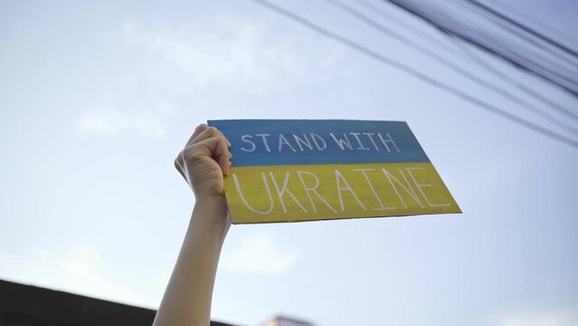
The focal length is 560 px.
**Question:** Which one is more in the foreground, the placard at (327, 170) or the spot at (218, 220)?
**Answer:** the spot at (218, 220)

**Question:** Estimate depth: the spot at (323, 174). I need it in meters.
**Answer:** 0.774 m

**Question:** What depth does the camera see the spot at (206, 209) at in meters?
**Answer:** 0.658 m

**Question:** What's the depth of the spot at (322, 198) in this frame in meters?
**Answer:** 0.723 m

